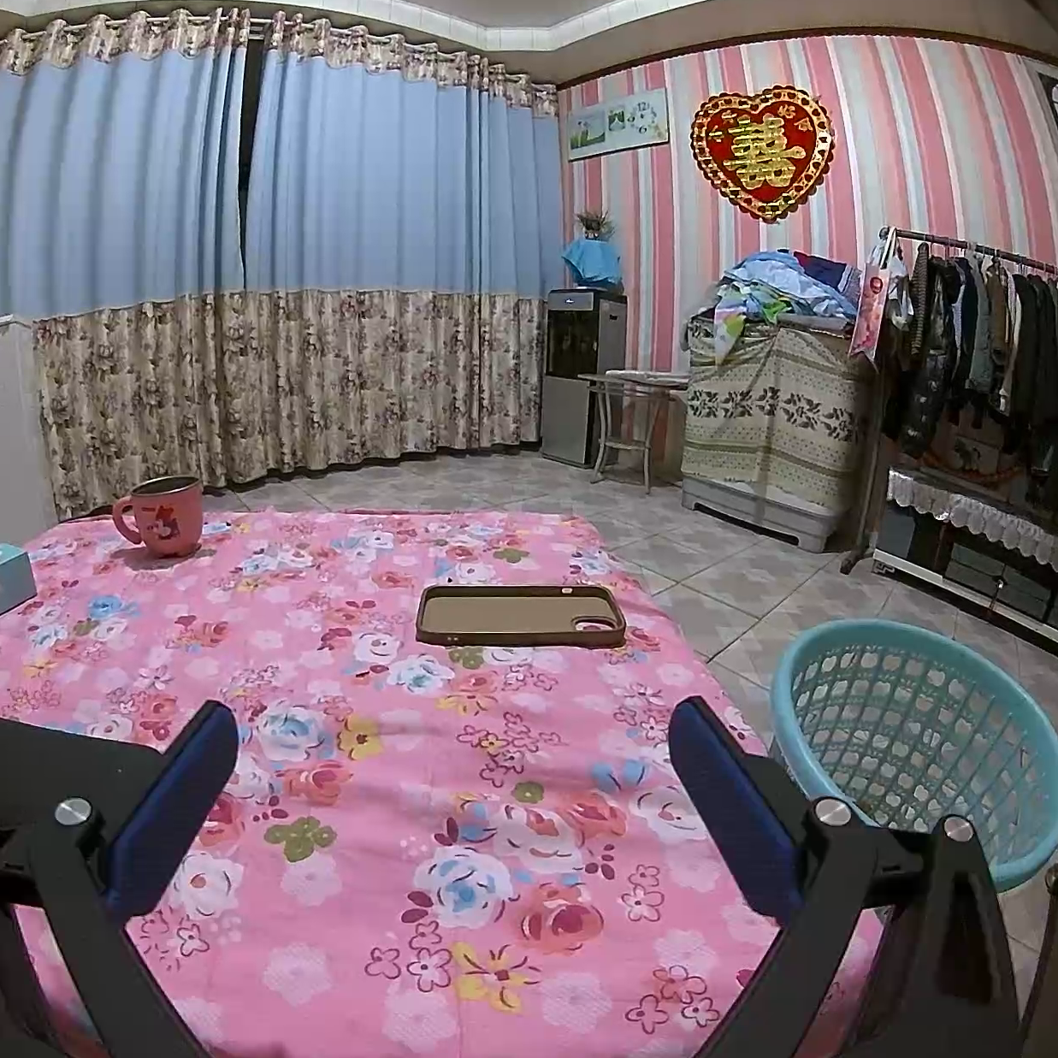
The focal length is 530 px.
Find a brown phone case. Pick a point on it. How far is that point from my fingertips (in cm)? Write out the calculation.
Where the fingertips would meet: at (455, 692), depth ≈ 12.9 cm
Brown phone case: at (522, 617), depth ≈ 38.5 cm
Forward = object depth - fingertip depth = 38.5 - 12.9 = 25.6 cm
Right of the fingertips ≈ 5.1 cm
Down from the fingertips ≈ 1.5 cm
Straight-line distance = √(forward² + right² + down²) = √(25.6² + 5.1² + 1.5²) = 26.1 cm
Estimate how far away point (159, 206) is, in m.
1.72
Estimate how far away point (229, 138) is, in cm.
173.5
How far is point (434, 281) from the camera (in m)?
2.61
